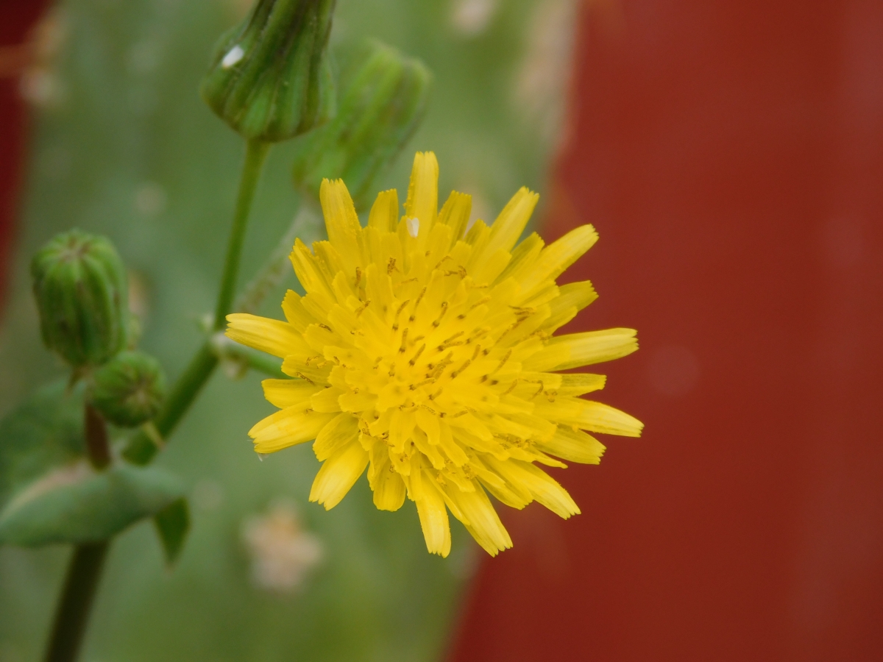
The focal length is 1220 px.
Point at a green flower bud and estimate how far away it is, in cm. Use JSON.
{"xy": [366, 122], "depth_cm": 7.7}
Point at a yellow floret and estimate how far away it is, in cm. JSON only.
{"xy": [435, 361], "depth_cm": 7.4}
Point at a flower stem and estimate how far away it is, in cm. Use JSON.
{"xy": [221, 310], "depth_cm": 7.1}
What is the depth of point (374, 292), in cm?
7.0
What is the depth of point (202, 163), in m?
0.097
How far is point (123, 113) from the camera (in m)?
0.095
